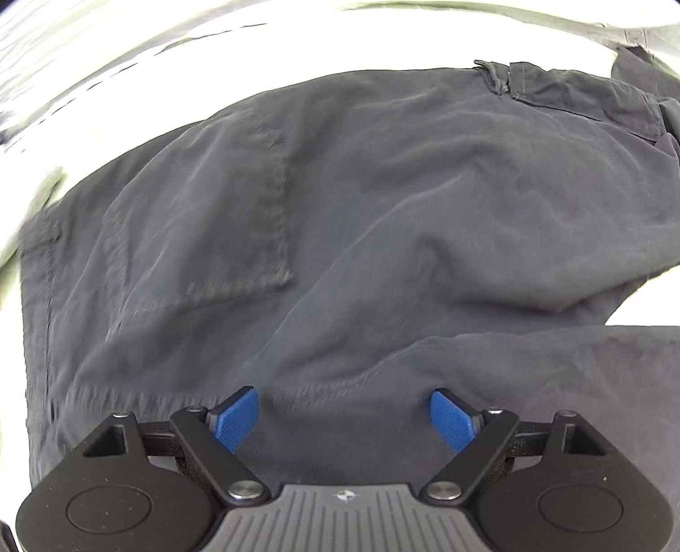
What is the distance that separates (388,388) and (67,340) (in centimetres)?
21.4

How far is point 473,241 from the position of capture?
6.78 inches

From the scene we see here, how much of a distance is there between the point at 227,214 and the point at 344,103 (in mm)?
105

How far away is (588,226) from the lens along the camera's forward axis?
16.5cm

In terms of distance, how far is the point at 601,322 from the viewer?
0.519ft

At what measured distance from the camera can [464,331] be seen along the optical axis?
158 mm

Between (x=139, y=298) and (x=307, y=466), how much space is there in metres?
0.12

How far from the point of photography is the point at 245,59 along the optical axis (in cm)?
26.3

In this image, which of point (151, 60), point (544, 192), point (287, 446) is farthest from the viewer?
point (151, 60)

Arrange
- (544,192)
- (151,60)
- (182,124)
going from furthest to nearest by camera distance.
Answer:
(151,60) > (182,124) > (544,192)

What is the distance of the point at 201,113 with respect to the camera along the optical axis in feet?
0.80

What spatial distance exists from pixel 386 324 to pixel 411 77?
0.597 feet

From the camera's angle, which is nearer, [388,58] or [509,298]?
[509,298]

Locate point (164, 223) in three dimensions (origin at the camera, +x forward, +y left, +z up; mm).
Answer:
(172, 100, 32)

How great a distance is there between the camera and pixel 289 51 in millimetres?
262

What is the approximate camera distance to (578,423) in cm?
7.3

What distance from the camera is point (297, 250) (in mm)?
179

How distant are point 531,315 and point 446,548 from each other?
149 mm

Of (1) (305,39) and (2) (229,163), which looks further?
(1) (305,39)

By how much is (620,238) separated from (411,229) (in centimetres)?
14.3

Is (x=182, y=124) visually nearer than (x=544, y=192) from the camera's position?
No

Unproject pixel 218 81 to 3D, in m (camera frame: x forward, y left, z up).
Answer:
(0.255, 0.110, 0.181)

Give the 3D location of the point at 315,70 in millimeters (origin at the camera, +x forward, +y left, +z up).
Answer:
(250, 21, 179)
